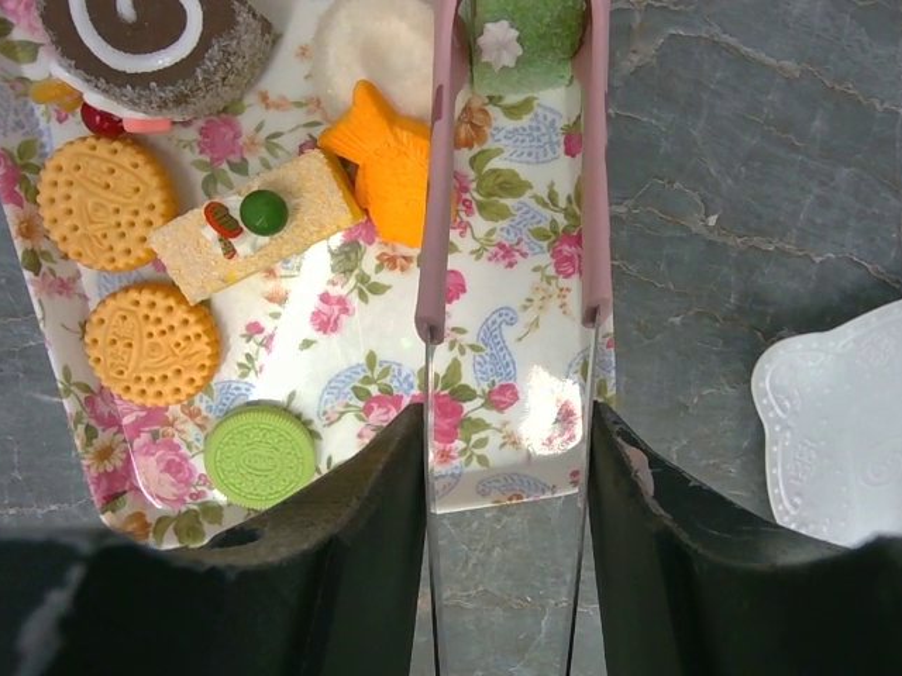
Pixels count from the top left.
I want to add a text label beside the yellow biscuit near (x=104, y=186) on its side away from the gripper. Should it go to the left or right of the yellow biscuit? left
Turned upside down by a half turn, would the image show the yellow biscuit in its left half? no
